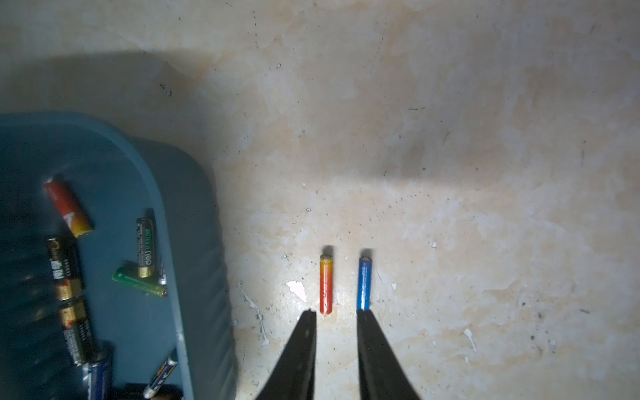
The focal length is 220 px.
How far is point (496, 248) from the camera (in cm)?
17.2
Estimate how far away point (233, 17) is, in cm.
16.2
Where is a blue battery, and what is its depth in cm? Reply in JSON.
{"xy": [365, 261], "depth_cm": 16.9}
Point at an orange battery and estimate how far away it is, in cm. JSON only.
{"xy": [325, 259], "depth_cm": 17.0}
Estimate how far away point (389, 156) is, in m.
0.17
